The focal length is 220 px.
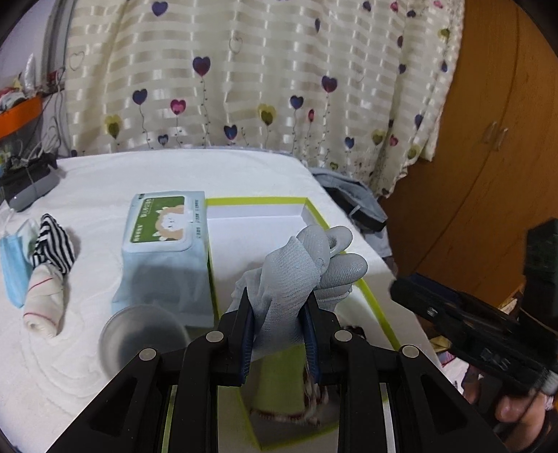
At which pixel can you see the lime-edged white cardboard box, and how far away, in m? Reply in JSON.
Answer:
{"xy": [371, 298], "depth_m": 0.214}

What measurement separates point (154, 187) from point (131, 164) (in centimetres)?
11.7

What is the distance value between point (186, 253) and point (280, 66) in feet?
2.072

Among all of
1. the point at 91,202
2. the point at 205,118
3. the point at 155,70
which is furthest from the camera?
the point at 205,118

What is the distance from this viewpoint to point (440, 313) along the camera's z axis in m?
0.107

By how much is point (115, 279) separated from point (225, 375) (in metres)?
0.213

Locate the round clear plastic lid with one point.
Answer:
(142, 334)

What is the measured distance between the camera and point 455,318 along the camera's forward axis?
3.76 inches

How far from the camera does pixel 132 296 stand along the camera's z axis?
14.3 centimetres

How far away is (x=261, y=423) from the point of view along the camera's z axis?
0.113 meters

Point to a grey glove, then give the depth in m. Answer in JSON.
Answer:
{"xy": [305, 265], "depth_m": 0.104}

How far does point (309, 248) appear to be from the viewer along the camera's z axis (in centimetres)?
11.8

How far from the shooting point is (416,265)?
0.885m

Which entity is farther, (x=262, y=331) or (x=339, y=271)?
(x=339, y=271)

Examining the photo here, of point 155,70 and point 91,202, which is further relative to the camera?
point 155,70

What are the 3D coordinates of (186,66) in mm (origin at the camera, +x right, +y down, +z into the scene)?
(-264, -466, 479)

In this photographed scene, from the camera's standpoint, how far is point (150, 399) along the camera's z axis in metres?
0.043

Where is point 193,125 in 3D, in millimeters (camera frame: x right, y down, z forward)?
(-265, -318, 610)

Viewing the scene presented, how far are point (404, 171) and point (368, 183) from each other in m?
0.190

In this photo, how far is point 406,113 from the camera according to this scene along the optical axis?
2.281 ft
